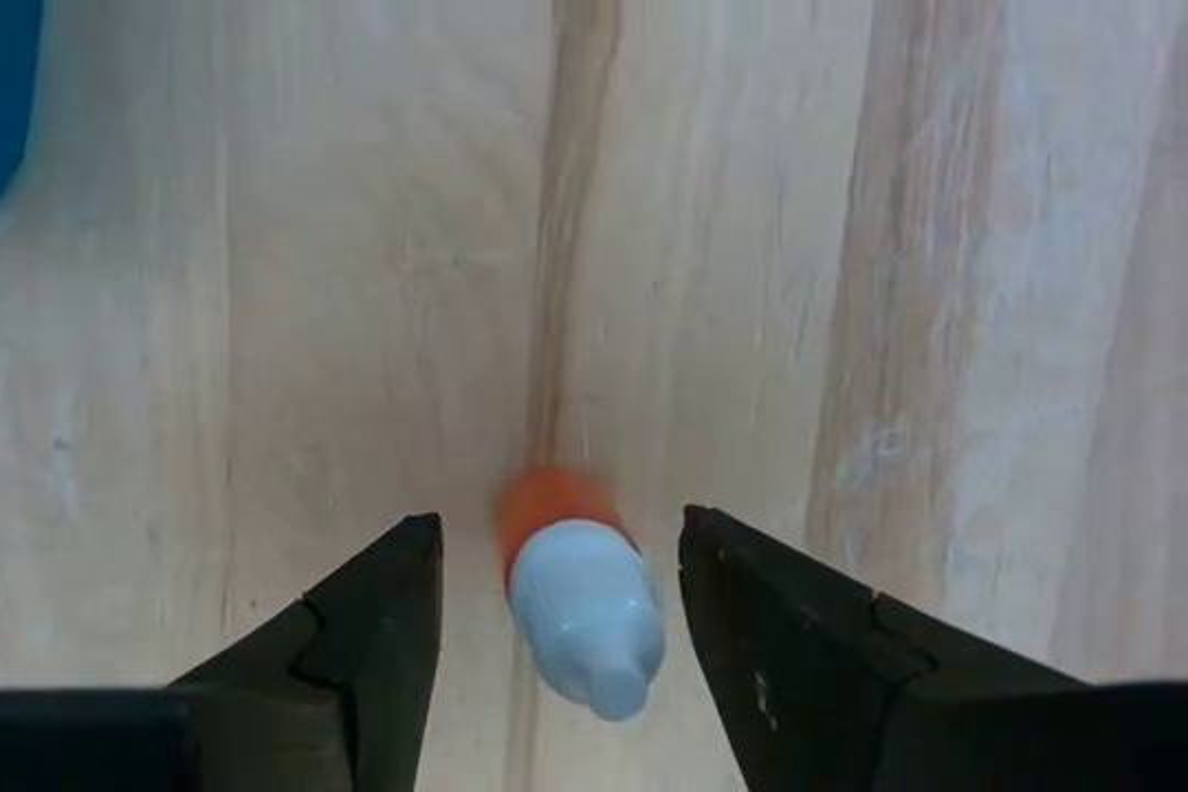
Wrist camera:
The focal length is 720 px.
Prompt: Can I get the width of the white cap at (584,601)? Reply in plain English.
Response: The white cap at (584,601): about 0.017 m.

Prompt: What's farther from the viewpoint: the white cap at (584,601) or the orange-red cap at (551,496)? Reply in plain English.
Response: The orange-red cap is farther.

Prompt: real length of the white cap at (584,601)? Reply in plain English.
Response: Best guess, 0.027 m.

